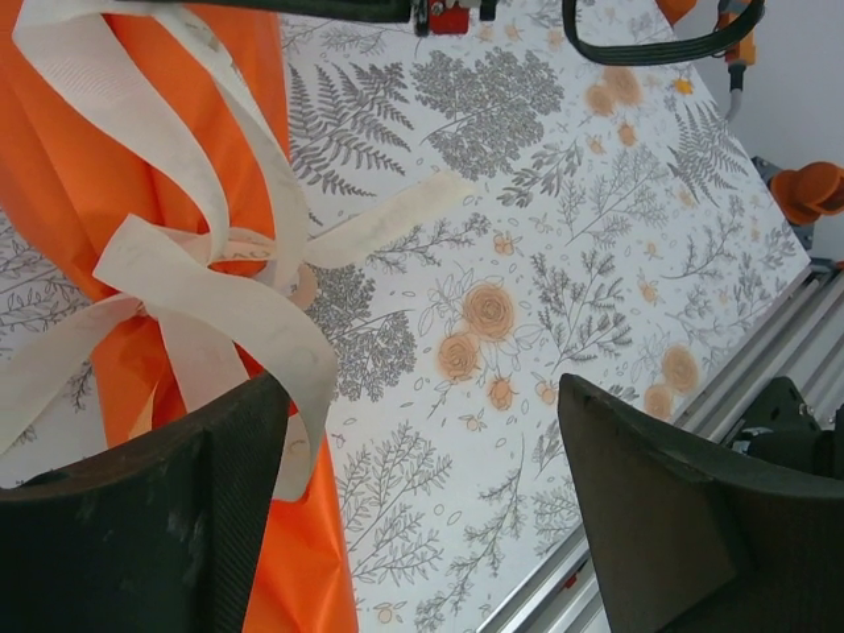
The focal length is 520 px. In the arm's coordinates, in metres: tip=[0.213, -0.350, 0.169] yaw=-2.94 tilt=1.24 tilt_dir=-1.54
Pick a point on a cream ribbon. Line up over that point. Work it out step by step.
Cream ribbon: pixel (211, 284)
Spot straight below the gripper: (303, 434)
Offset right in the picture ≈ -0.059 m
Offset up in the picture ≈ 0.030 m
Picture right, in the arm's axes = (cos(yaw), sin(yaw)) = (cos(-2.94), sin(-2.94)) = (-0.980, -0.200)
Picture up, in the arm's axes = (-sin(yaw), cos(yaw)) = (0.200, -0.980)
Move = offset right × picture right + offset up × picture up = -0.059 × (-0.980, -0.200) + 0.030 × (0.200, -0.980) = (0.064, -0.018) m
Target = tip + move = (0.213, -0.350) + (0.064, -0.018) = (0.277, -0.368) m
Length of the move = √(0.064² + (-0.018)²) = 0.066 m
Lined up to begin with (within 0.02 m)? 0.066 ≥ 0.02, so no
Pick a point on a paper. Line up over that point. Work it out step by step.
Paper: pixel (119, 170)
Spot straight below the gripper: (303, 434)
Offset right in the picture ≈ -0.099 m
Offset up in the picture ≈ 0.093 m
Picture right, in the arm's axes = (cos(yaw), sin(yaw)) = (cos(-2.94), sin(-2.94)) = (-0.980, -0.200)
Picture up, in the arm's axes = (-sin(yaw), cos(yaw)) = (0.200, -0.980)
Move = offset right × picture right + offset up × picture up = -0.099 × (-0.980, -0.200) + 0.093 × (0.200, -0.980) = (0.116, -0.071) m
Target = tip + move = (0.213, -0.350) + (0.116, -0.071) = (0.329, -0.421) m
Length of the move = √(0.116² + (-0.071)²) = 0.136 m
Lined up to begin with (within 0.02 m)? 0.136 ≥ 0.02, so no
